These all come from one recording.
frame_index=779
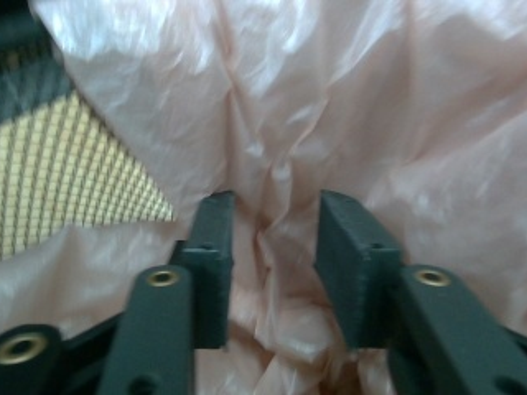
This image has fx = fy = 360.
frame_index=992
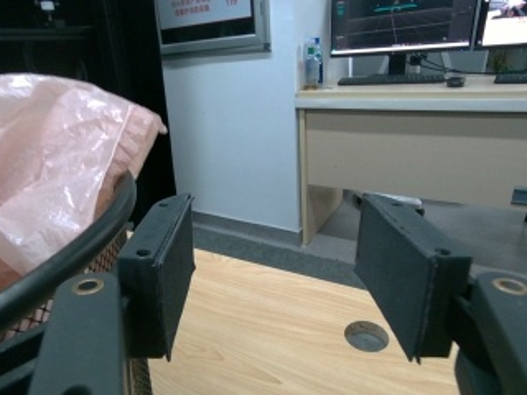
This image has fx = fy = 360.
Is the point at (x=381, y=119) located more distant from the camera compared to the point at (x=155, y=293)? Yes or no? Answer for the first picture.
Yes
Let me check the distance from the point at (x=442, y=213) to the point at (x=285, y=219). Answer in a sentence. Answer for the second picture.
That's roughly 884 mm.
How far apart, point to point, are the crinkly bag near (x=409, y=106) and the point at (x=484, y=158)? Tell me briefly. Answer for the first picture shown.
Around 21 mm.
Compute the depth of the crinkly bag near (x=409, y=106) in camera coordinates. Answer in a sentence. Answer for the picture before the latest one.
The camera is 91 mm from the crinkly bag near (x=409, y=106).
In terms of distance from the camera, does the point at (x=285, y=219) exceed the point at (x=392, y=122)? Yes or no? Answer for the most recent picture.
Yes
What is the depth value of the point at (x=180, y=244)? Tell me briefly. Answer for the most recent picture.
Roughly 85 mm from the viewpoint.
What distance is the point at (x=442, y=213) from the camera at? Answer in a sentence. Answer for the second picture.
The point at (x=442, y=213) sits about 1981 mm away.
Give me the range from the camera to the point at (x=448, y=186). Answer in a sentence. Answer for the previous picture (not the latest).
I'd say 89 mm.
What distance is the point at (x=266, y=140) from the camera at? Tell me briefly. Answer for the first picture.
97 mm from the camera.
